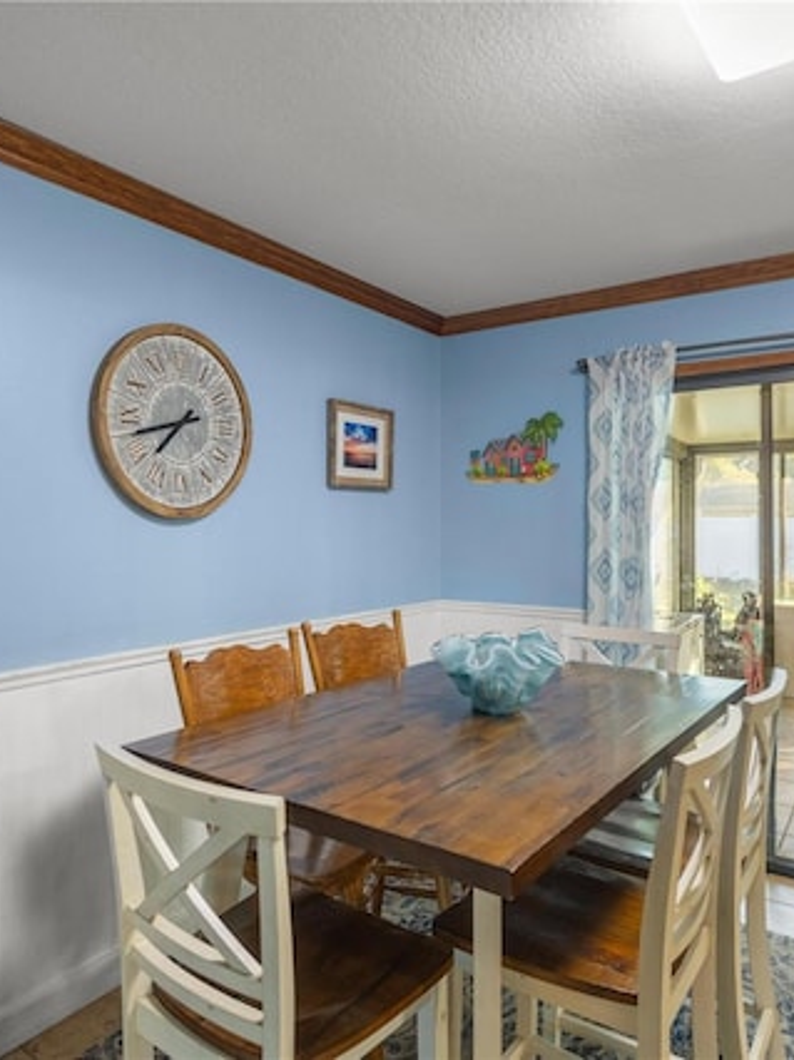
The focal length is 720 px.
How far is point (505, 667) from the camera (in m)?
1.944
